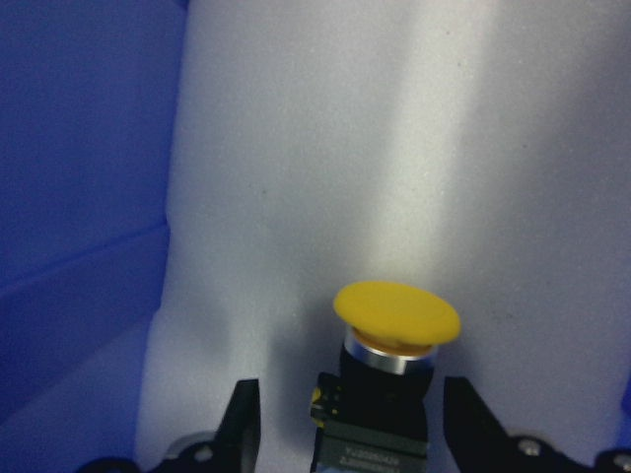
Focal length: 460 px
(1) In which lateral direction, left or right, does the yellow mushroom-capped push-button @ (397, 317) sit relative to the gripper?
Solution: Right
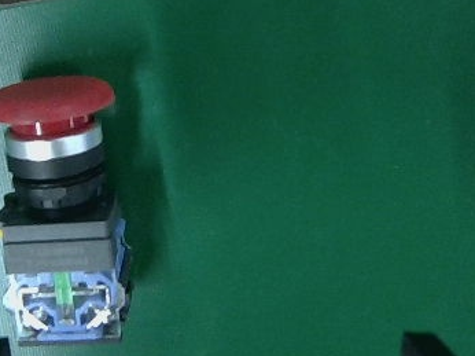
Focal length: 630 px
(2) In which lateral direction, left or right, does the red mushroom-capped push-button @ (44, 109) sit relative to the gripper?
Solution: Left
